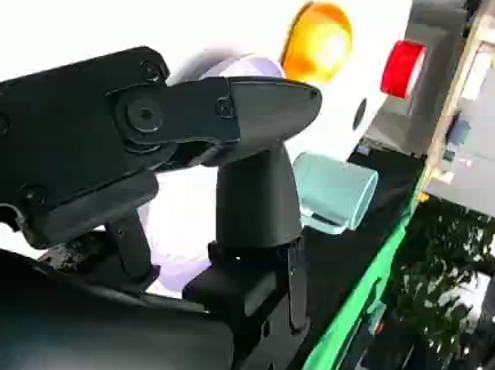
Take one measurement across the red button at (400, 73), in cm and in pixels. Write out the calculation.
Actual size ≈ 9.4 cm
Edge pixels: (393, 94), (412, 41)
Apparent size = sqrt((412 - 393)^2 + (94 - 41)^2) = 56 px
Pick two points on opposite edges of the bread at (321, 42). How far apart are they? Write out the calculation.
Actual size ≈ 6.3 cm
Edge pixels: (288, 35), (352, 50)
Apparent size = sqrt((352 - 288)^2 + (50 - 35)^2) = 66 px
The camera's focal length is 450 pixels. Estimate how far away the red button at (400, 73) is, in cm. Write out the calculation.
Depth = focal length * actual size / apparent size = 450 * 9.4 / 56 = 75.5 cm
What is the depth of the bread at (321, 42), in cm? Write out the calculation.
Depth = focal length * actual size / apparent size = 450 * 6.3 / 66 = 43.0 cm
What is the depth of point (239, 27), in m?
0.334
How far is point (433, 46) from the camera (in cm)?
214.6
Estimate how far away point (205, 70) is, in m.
0.320
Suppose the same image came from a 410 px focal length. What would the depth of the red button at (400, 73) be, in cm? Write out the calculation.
Depth = focal length * actual size / apparent size = 410 * 9.4 / 56 = 68.8 cm
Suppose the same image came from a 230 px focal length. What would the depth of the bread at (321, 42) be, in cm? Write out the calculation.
Depth = focal length * actual size / apparent size = 230 * 6.3 / 66 = 22.0 cm
